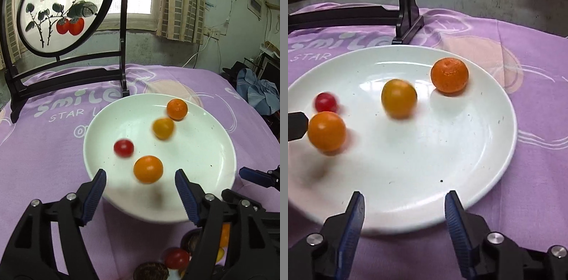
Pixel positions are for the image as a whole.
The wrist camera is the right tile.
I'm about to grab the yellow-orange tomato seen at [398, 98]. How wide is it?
The breadth of the yellow-orange tomato seen at [398, 98] is about 3.8 cm.
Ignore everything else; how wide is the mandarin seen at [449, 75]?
The real width of the mandarin seen at [449, 75] is roughly 4.4 cm.
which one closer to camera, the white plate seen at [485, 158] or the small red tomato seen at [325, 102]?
Depth-wise, of the white plate seen at [485, 158] and the small red tomato seen at [325, 102], the nearer is the white plate.
